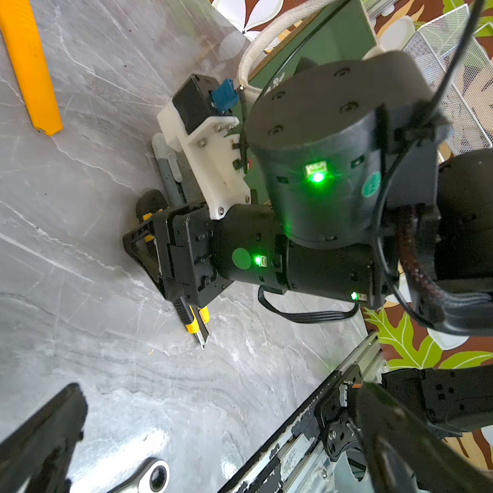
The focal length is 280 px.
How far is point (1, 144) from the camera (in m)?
0.21
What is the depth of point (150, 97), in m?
0.35
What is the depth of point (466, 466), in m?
0.06
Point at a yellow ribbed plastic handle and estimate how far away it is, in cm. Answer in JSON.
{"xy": [28, 62], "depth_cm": 23.2}
